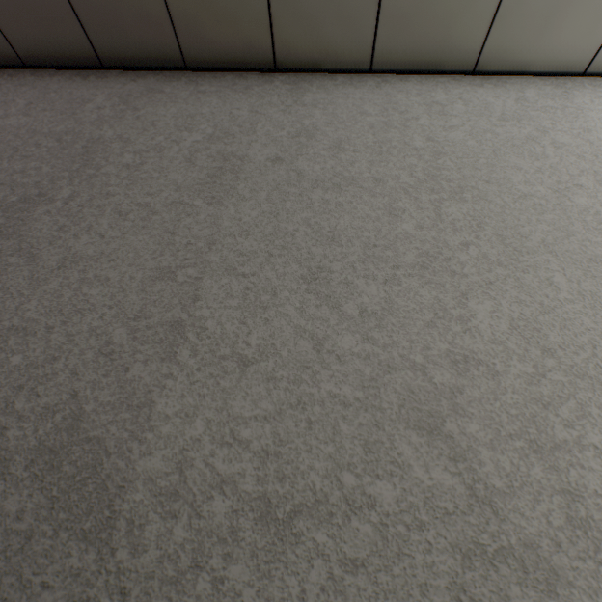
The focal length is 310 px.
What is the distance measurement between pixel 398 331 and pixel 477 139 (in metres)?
0.99

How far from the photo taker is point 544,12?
1338mm

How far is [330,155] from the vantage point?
1.30 m

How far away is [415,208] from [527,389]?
67 cm

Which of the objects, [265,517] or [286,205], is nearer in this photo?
[265,517]

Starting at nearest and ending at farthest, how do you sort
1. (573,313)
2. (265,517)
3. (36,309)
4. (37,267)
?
(265,517) → (573,313) → (36,309) → (37,267)

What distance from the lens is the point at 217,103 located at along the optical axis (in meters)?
1.55

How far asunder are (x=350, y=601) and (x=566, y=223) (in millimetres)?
1267

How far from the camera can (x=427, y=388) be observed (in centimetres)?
81

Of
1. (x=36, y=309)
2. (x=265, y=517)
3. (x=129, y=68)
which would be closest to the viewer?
(x=265, y=517)

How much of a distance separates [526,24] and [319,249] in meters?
1.43

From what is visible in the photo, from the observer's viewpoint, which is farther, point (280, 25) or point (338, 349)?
point (280, 25)

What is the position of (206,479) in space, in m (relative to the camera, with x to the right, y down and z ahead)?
(-0.22, 0.42, 0.72)

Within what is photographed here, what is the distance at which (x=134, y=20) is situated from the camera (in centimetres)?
156

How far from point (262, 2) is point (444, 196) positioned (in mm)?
1244

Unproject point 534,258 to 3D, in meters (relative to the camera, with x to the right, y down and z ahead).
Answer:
(0.75, -0.14, 1.00)

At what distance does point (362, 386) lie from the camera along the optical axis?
0.82 metres

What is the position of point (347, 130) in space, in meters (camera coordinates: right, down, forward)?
(0.21, -0.76, 1.39)

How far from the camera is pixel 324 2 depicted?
4.61ft

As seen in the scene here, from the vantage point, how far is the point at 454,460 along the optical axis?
2.37 ft

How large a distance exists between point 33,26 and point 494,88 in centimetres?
239

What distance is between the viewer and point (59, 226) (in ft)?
3.83

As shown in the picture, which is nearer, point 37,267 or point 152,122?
point 37,267
